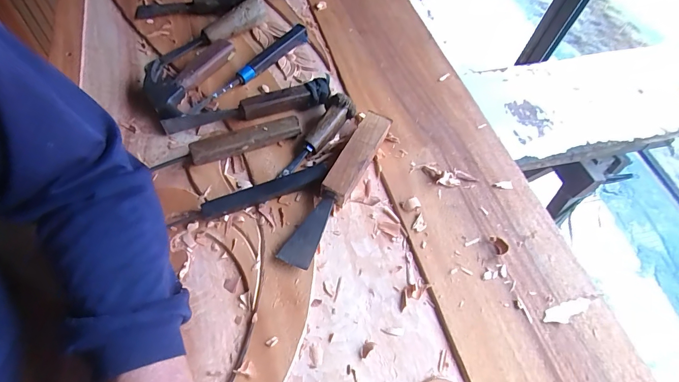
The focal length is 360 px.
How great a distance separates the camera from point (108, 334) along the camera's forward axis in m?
0.264

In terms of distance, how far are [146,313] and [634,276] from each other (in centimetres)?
163.9

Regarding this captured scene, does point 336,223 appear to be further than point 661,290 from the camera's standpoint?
No

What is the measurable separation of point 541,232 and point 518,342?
0.137m

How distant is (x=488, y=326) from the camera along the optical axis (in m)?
0.373

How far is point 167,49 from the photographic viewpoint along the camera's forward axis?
1.774ft

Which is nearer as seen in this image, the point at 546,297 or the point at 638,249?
the point at 546,297

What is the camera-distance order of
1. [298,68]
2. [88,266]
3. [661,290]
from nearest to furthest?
1. [88,266]
2. [298,68]
3. [661,290]

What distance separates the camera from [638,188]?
1573mm

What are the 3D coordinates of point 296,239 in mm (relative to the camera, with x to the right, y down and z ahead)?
(-47, 54, 393)

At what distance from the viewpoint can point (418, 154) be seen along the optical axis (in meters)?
0.481

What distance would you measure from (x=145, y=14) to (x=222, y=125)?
266 millimetres

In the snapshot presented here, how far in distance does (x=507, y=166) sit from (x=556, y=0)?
109.7cm

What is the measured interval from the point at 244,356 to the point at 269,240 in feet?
0.397

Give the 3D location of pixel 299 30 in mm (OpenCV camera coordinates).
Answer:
(-61, -246, 555)

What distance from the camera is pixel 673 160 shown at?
1.694m

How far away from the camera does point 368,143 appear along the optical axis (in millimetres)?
440

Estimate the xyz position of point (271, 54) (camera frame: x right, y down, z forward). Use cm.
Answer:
(-10.1, -20.4, 53.8)

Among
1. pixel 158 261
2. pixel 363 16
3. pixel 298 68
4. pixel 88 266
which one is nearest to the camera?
pixel 88 266

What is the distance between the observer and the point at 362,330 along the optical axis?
365mm

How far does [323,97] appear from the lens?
49.7 centimetres

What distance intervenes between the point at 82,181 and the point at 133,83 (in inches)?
10.85
